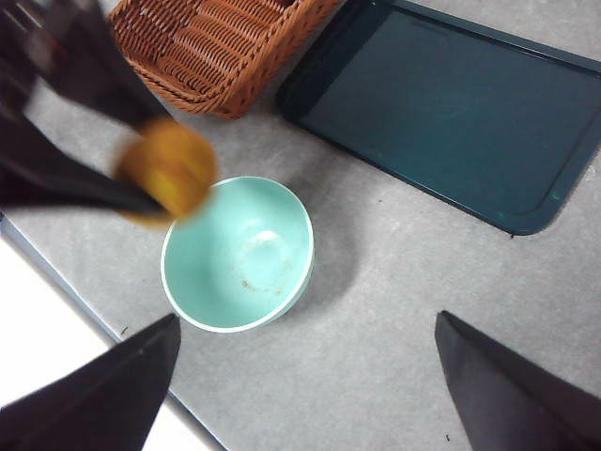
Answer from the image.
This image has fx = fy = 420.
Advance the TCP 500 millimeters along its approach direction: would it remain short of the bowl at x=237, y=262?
No.

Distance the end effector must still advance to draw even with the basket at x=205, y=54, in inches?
15.3 inches forward.

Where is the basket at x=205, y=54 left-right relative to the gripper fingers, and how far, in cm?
About 11.0 centimeters to the left.

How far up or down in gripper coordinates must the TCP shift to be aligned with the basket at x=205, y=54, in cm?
Move 7.7 centimeters up.

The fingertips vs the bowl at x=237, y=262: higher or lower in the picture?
The fingertips are lower in the picture.

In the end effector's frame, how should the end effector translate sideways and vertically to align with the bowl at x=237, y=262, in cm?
Shift 6.1 centimeters to the left and 9.0 centimeters down.

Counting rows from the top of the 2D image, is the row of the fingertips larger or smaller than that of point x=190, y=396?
The row number is smaller for the fingertips.

